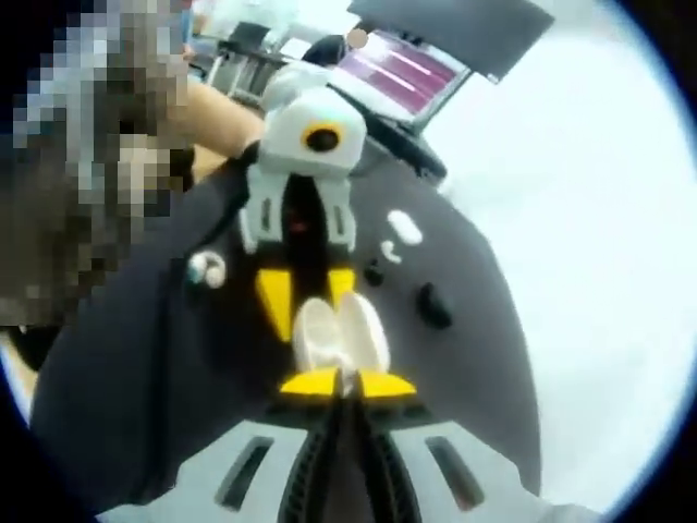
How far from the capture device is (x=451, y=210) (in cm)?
64.8

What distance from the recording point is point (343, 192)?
0.633 ft

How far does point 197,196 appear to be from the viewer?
0.180 m

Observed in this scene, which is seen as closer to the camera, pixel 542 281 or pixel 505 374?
pixel 505 374

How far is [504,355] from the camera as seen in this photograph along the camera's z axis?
0.326m

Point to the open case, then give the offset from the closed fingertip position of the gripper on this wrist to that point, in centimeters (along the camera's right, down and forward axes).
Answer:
(343, 332), offset (-1.5, -1.2, 1.4)

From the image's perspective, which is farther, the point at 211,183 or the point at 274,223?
the point at 211,183

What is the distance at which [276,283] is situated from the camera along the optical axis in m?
0.145

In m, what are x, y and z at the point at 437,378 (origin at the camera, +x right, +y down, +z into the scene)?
(0.092, 0.121, 0.209)

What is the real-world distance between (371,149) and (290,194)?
0.470 m

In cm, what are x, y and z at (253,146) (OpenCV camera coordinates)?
(-8.7, -10.6, 17.5)

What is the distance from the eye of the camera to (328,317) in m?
0.147

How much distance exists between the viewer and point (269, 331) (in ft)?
0.496

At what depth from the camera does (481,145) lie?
1004 millimetres

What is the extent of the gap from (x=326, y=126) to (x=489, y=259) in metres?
0.644

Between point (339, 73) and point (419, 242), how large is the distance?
0.709 meters

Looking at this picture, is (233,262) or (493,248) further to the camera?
(493,248)

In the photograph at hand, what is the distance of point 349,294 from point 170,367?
0.126m
